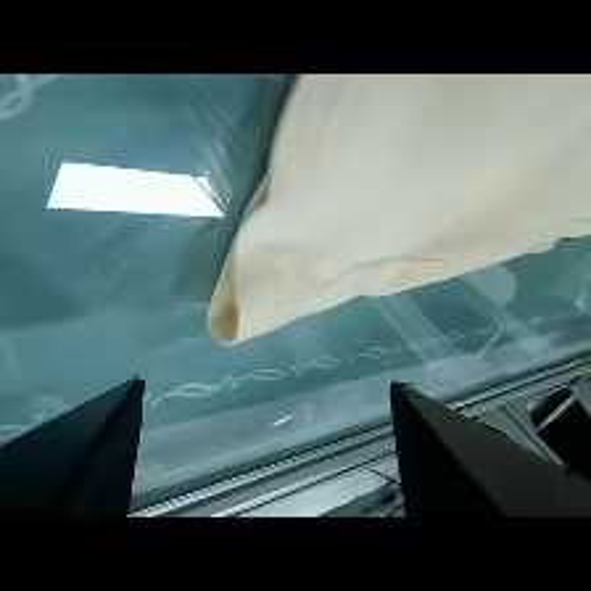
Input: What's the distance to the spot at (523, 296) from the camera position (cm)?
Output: Looks like 36.6 cm.
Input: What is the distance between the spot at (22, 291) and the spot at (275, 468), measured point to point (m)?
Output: Roughly 0.209 m.
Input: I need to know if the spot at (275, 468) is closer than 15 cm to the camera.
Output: no
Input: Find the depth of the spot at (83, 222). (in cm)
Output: I'd estimate 14.9 cm.
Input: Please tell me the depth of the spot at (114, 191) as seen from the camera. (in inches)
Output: About 5.8 in.
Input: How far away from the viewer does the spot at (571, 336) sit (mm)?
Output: The spot at (571, 336) sits about 497 mm away.
